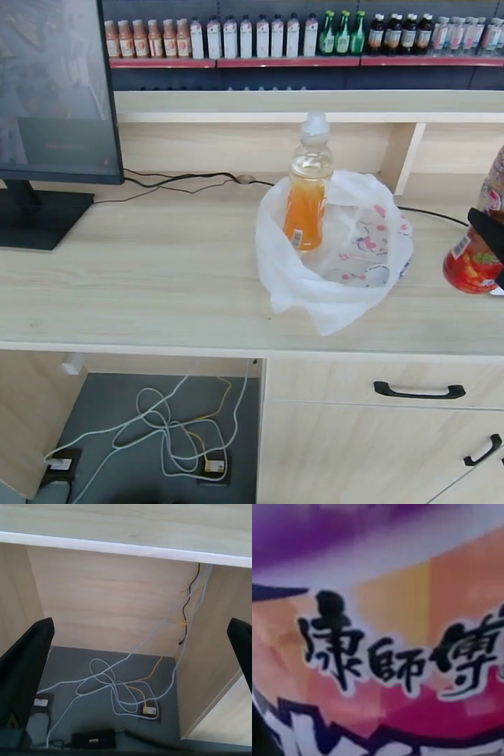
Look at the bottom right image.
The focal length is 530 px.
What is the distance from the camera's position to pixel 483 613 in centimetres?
6.1

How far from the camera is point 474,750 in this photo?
0.246ft

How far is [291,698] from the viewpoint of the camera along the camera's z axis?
2.90 inches

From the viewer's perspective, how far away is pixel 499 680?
0.068 m

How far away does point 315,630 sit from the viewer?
0.064 meters

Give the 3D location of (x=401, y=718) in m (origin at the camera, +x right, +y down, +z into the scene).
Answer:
(0.003, 0.012, 0.070)

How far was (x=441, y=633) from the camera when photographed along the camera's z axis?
6.2 centimetres

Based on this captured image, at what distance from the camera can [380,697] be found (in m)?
0.068

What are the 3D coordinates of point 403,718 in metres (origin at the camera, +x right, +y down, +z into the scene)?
(0.003, 0.012, 0.070)

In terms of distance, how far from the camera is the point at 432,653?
0.209ft

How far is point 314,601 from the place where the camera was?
6.2 centimetres

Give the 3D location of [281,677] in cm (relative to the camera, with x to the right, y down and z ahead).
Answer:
(-1.3, 0.7, 7.2)
